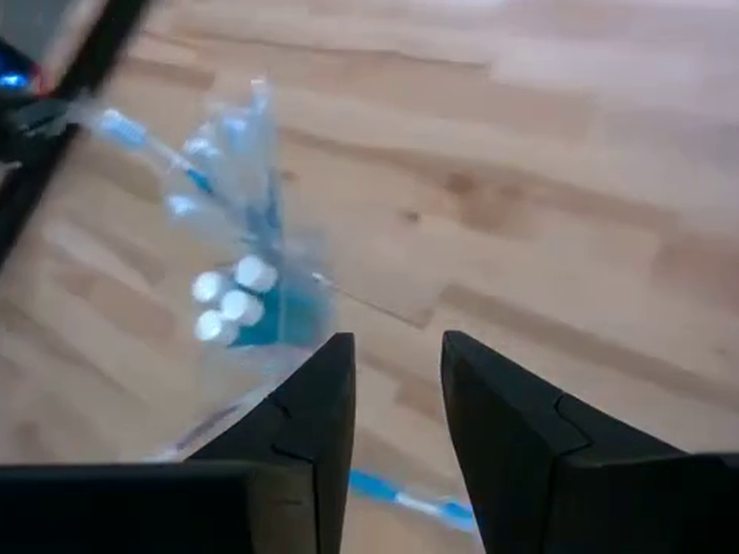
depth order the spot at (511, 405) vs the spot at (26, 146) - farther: spot at (26, 146)
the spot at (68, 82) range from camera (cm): 67
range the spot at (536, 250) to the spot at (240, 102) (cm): 36
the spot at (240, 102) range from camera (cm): 55
